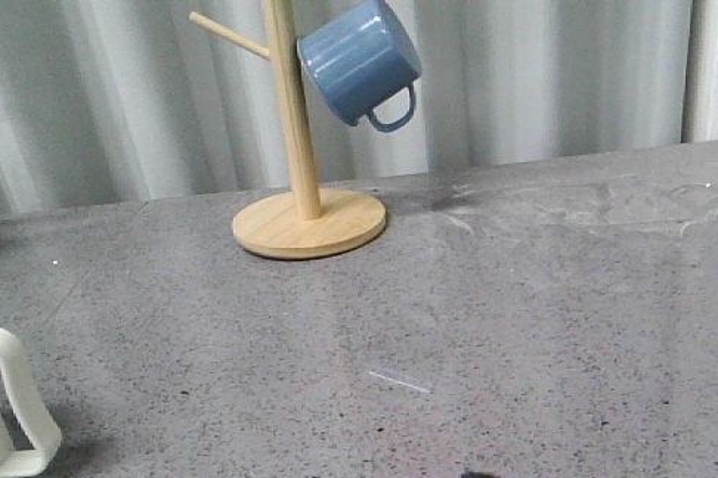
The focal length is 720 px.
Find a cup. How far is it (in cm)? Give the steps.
Position in the image: (361, 59)
Endpoints: (324, 97), (413, 46)
Apparent size = √((413 − 324)² + (97 − 46)²) = 103 px
Real size ≈ 7.8 cm
Distance = focal length × real size ÷ apparent size = 720 × 7.8 ÷ 103 = 54.5 cm
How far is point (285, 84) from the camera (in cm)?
52.8
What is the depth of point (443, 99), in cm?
71.2
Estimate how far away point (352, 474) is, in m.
0.336
